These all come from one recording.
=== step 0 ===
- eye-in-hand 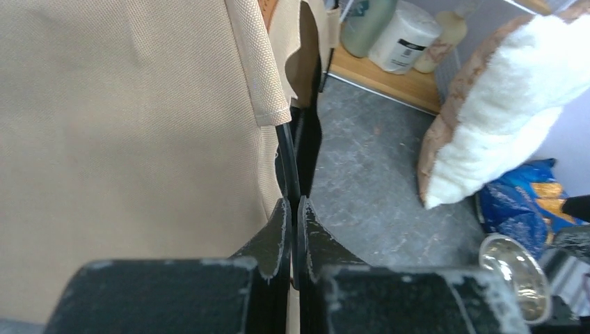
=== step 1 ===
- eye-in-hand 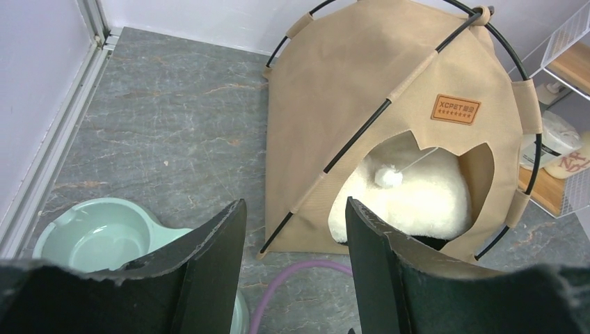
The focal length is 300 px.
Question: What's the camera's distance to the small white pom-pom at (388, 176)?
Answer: ~46 cm

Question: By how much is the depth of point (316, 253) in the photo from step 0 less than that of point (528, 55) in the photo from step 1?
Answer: 66 cm

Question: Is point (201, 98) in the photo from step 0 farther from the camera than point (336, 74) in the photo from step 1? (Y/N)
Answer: N

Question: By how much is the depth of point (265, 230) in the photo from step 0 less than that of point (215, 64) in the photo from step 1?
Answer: 56 cm

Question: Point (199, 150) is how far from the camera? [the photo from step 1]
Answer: ~54 cm

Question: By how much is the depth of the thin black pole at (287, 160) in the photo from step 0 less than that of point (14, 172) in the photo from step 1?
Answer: 33 cm

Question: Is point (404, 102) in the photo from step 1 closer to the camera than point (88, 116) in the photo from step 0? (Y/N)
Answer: N

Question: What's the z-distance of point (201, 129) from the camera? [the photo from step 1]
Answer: ~57 cm

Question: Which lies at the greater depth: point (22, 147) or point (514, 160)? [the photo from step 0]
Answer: Point (514, 160)

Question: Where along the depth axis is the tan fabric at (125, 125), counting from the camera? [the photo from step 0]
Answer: ~15 cm

